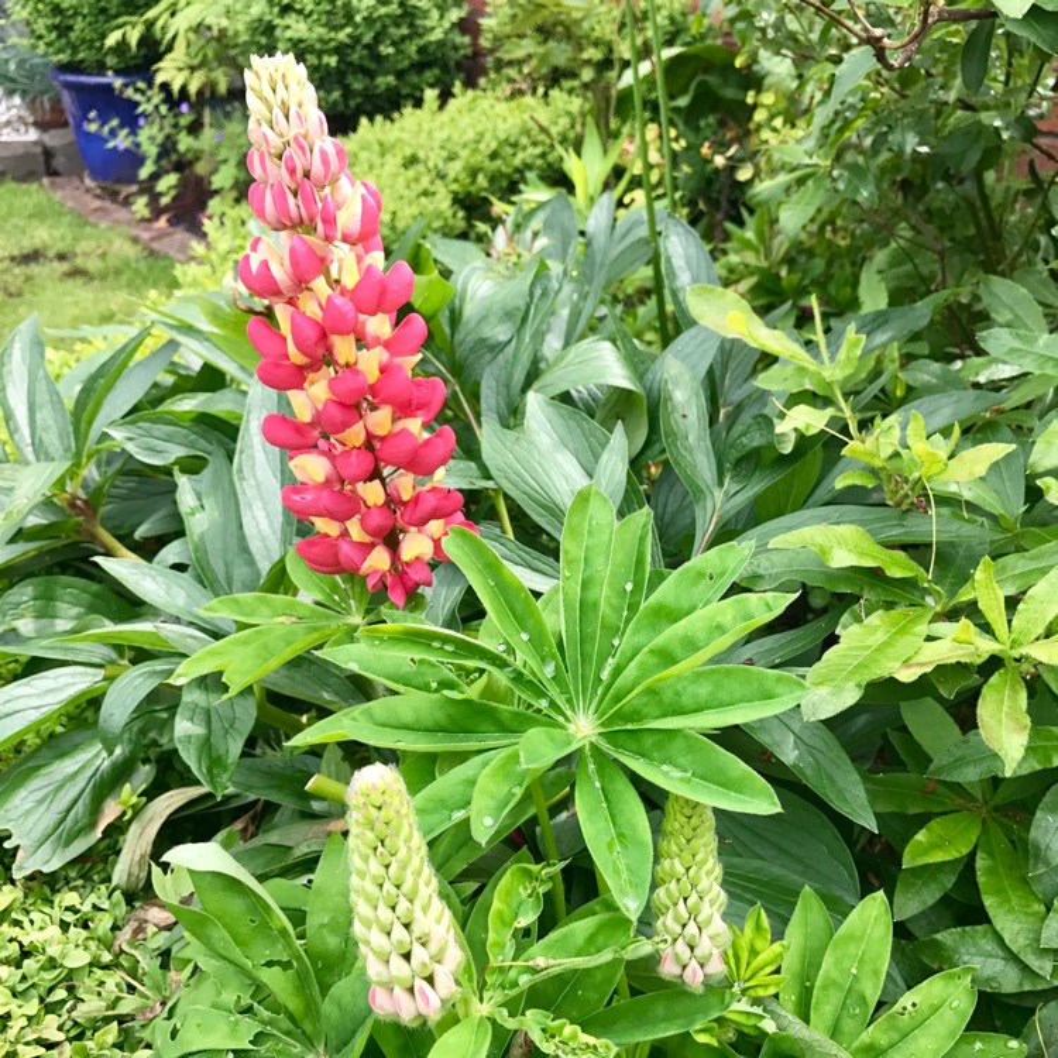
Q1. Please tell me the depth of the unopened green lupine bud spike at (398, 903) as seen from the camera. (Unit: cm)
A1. 54.9

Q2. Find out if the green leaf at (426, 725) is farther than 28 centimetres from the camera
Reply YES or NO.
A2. YES

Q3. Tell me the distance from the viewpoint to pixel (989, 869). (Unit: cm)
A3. 67.7

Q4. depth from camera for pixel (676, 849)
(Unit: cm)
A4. 57.9

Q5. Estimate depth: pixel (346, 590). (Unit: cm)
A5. 70.8

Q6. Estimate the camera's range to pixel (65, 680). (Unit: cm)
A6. 75.0

